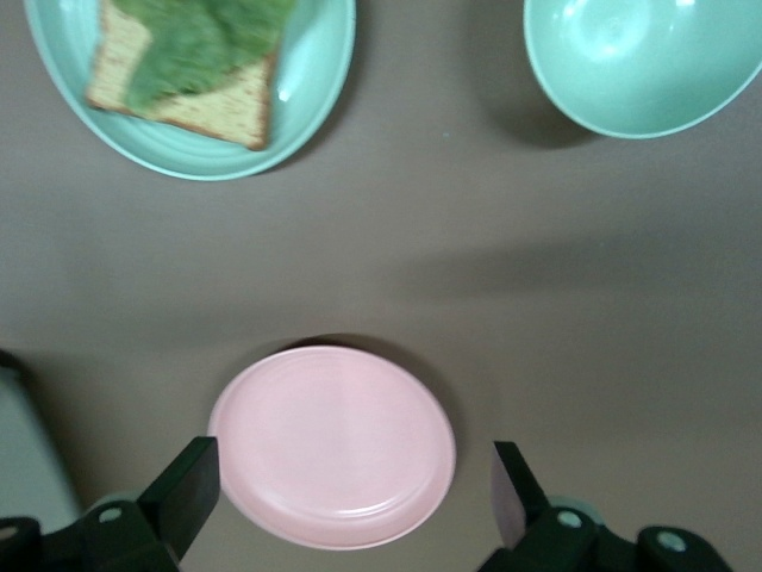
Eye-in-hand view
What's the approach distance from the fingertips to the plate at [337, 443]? 22.4 cm
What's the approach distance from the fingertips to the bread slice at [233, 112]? 14.1 cm
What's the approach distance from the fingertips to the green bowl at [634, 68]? 13.6 cm
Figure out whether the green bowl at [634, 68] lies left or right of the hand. right
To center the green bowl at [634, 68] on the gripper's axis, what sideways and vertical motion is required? 16.4 cm to the right and 18.9 cm up
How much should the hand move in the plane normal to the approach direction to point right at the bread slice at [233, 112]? 8.5 cm to the left and 16.3 cm up
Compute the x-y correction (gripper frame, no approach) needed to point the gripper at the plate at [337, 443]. 3.1 cm to the left and 8.9 cm down
